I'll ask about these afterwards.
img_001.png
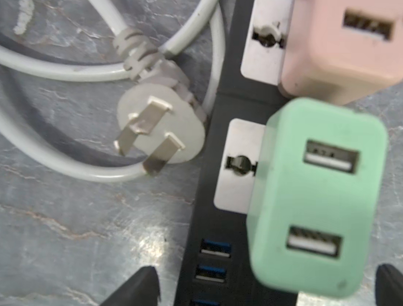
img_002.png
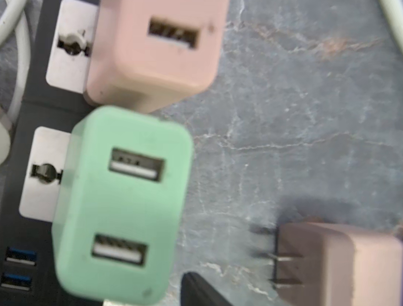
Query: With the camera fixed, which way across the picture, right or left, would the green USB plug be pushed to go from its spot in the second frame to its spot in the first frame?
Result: right
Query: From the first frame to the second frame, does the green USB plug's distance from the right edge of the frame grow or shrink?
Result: grow
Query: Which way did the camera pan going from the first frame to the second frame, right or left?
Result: right
